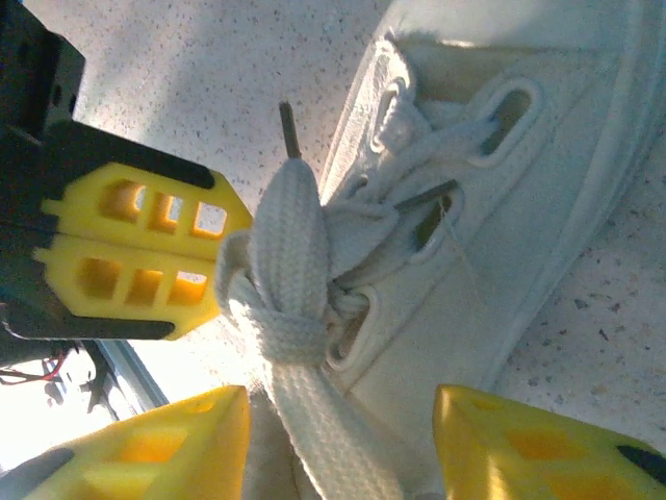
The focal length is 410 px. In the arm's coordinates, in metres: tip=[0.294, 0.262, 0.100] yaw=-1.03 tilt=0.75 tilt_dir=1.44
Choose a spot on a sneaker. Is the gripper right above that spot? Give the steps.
Sneaker: at (497, 125)
Spot straight below the gripper: (351, 399)
Error right in the image: about 0.026 m
Error up in the image: about 0.067 m
Image right, in the arm's axes = (cos(yaw), sin(yaw)) = (cos(-1.03), sin(-1.03)) = (0.515, -0.857)
Image up, in the arm's axes = (-sin(yaw), cos(yaw)) = (0.857, 0.515)
Move = error right * image right + error up * image up = 0.026 * (0.515, -0.857) + 0.067 * (0.857, 0.515) = (0.071, 0.012) m
Target = tip + move = (0.294, 0.262) + (0.071, 0.012) = (0.365, 0.274) m
Distance to move = sqrt(0.071^2 + 0.012^2) = 0.072 m
Lined up (within 0.02 m)? 0.072 >= 0.02, so no
